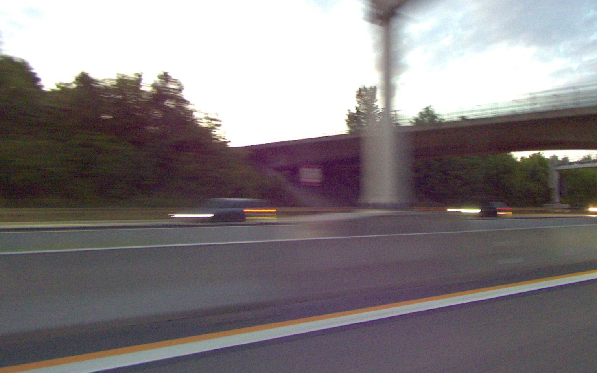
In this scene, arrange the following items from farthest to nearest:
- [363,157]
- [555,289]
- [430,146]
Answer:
[363,157], [430,146], [555,289]

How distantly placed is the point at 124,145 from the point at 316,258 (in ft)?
104

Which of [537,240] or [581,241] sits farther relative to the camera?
[581,241]

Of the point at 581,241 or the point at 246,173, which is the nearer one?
the point at 581,241

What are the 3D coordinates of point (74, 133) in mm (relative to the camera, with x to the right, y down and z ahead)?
(-18129, -4066, 32407)

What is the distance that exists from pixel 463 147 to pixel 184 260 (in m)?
37.3

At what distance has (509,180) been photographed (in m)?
48.4

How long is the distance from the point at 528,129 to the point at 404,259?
26913 mm

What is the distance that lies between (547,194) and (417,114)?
120 ft

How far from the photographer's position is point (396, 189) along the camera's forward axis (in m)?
9.01

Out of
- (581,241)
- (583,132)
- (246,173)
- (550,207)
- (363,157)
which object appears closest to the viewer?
(581,241)

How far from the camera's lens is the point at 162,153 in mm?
34337

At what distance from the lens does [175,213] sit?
30.8m

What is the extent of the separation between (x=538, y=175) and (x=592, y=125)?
33.3m

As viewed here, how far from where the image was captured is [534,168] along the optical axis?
5628 cm

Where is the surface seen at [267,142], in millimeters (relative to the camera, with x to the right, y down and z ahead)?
(-3205, -4396, 41232)

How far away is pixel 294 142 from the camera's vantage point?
1533 inches

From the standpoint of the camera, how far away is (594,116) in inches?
973

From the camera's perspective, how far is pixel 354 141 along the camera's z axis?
36470 mm

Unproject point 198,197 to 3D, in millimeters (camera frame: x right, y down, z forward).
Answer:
(-8358, 859, 32977)

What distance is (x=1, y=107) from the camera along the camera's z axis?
3113 centimetres

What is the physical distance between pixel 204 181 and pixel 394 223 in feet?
94.3

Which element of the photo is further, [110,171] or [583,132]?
[110,171]
